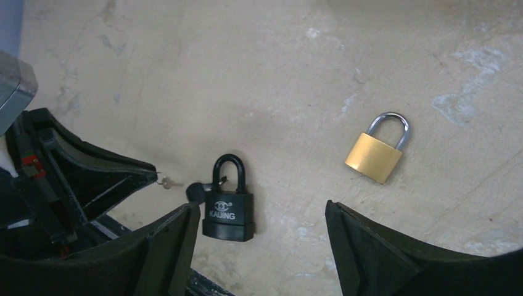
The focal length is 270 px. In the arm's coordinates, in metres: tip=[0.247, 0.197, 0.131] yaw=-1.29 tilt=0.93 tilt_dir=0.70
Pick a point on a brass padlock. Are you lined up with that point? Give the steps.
Brass padlock: at (377, 150)
Going straight down, the gripper lands at: (324, 179)
Error right in the image ≈ 0.048 m
Error up in the image ≈ 0.027 m
Image right, in the arm's axes = (cos(yaw), sin(yaw)) = (cos(-1.29), sin(-1.29)) = (0.277, -0.961)
Image up, in the arm's axes = (-sin(yaw), cos(yaw)) = (0.961, 0.277)
Move = error right · image right + error up · image up = 0.048 · (0.277, -0.961) + 0.027 · (0.961, 0.277) = (0.039, -0.039) m
Target = tip + move = (0.247, 0.197) + (0.039, -0.039) = (0.286, 0.158) m
Distance to move = √(0.039² + (-0.039)²) = 0.055 m
Lined up (within 0.02 m)? 0.055 ≥ 0.02, so no
